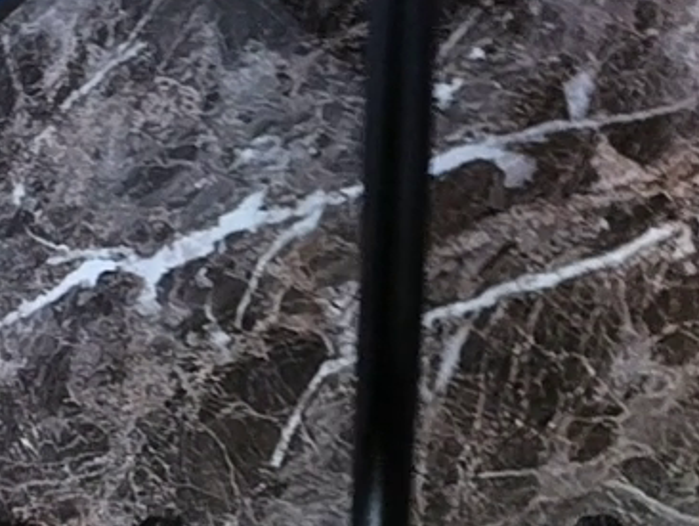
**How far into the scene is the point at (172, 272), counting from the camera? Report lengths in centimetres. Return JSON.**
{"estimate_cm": 22.4}

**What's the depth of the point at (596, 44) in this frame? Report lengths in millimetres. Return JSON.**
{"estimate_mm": 177}

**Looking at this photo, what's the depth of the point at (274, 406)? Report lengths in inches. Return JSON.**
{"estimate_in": 8.3}

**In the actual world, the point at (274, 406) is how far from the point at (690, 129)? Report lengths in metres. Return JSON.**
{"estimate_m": 0.155}

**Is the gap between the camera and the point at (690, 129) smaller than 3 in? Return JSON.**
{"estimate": false}

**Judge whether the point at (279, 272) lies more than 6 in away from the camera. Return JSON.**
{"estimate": true}

